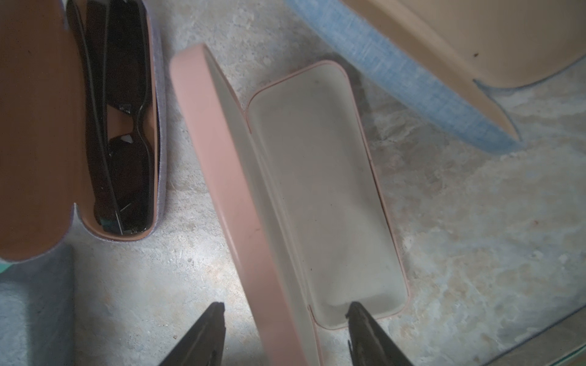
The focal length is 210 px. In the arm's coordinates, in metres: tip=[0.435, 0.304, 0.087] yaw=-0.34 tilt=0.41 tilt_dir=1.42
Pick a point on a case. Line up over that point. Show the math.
Case: at (285, 162)
Going straight down, the gripper lands at: (286, 307)
Offset right in the image ≈ -0.007 m
Offset up in the image ≈ 0.067 m
Image right, in the arm's axes = (cos(yaw), sin(yaw)) = (cos(-0.34), sin(-0.34)) = (0.943, -0.333)
Image up, in the arm's axes = (-sin(yaw), cos(yaw)) = (0.333, 0.943)
Move = offset right * image right + offset up * image up = -0.007 * (0.943, -0.333) + 0.067 * (0.333, 0.943) = (0.016, 0.066) m
Target = tip + move = (0.435, 0.304) + (0.016, 0.066) = (0.451, 0.370) m
Distance to move = sqrt(0.016^2 + 0.066^2) = 0.068 m
Lined up before moving (within 0.02 m)? 0.068 >= 0.02, so no
